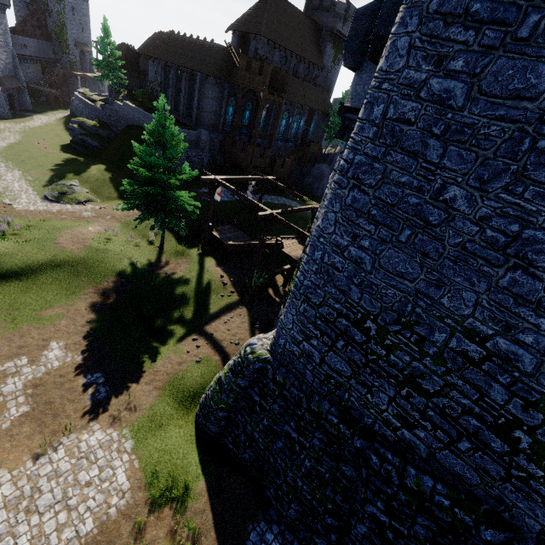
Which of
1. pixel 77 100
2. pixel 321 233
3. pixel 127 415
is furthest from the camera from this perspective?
pixel 77 100

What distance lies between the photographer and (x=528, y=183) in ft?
14.9

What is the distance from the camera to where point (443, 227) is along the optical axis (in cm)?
550

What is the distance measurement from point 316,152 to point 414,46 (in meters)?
46.4

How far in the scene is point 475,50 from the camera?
4.57 m

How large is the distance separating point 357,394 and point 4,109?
205 ft

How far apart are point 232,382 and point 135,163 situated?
55.2ft

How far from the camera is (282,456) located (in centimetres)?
983

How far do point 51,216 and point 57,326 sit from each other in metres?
14.1

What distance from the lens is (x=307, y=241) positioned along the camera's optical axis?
15.0m

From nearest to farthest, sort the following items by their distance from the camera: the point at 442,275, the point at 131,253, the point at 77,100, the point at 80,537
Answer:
the point at 442,275 → the point at 80,537 → the point at 131,253 → the point at 77,100

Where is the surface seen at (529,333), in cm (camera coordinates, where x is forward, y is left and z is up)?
(501, -472, -112)

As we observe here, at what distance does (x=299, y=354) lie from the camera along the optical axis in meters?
9.15

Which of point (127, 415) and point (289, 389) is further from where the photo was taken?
point (127, 415)

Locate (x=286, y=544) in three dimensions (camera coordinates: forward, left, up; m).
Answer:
(9.52, -0.49, -9.50)

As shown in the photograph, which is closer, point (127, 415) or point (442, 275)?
point (442, 275)

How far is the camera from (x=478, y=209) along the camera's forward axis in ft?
16.6

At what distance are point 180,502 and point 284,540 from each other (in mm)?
3908

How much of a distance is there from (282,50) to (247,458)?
48.9m

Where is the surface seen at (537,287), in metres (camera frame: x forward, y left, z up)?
(4.78, -4.65, -0.26)

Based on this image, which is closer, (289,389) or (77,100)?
(289,389)

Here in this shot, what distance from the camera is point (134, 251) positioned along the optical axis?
21969 mm

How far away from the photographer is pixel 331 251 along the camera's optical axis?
289 inches
